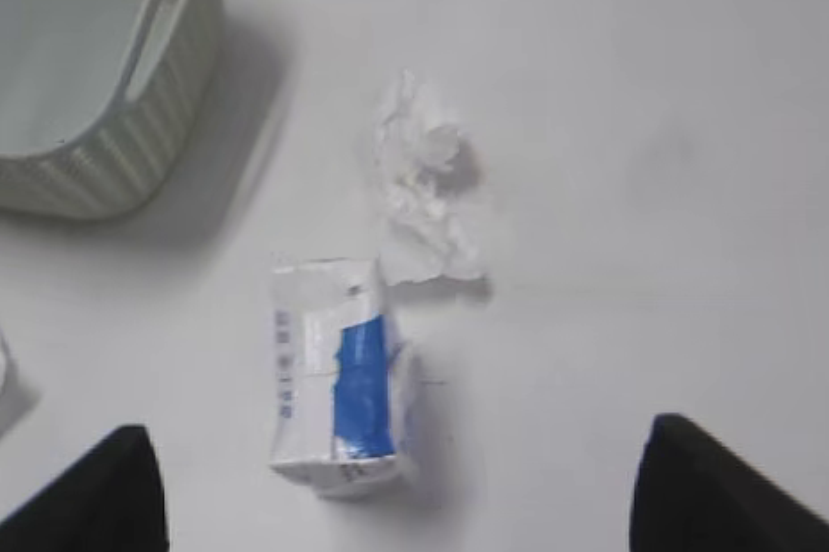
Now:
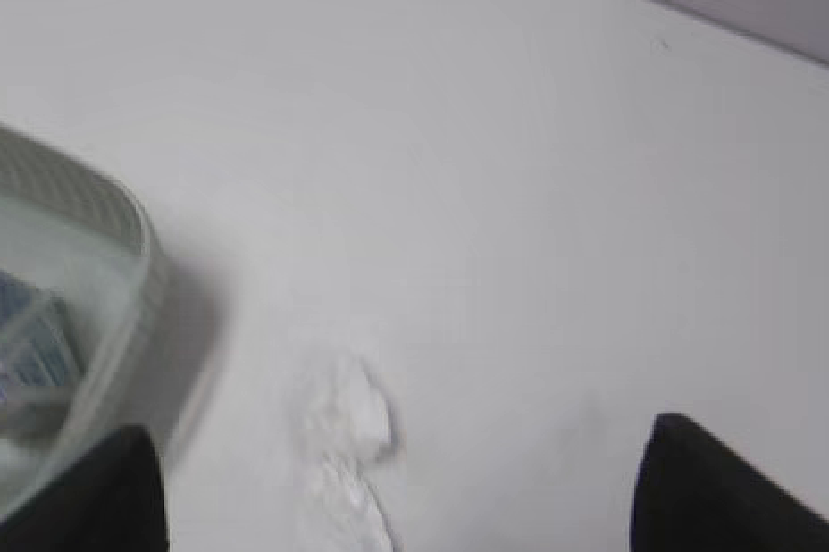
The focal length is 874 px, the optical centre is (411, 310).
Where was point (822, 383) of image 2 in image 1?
out of view
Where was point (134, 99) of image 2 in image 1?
out of view
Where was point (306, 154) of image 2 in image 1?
out of view
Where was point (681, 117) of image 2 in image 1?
out of view
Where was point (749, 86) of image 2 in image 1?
out of view
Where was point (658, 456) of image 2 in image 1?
on the gripper
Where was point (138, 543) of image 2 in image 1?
on the gripper
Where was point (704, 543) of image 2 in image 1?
on the gripper
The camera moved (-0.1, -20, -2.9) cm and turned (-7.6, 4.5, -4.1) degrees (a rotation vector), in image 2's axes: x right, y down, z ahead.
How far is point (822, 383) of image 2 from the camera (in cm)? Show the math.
In image 1: out of view, so can't triangulate
Depth by eye ~ 40.8 cm
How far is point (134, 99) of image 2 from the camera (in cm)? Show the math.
In image 1: out of view, so can't triangulate
Depth by eye ~ 42.5 cm
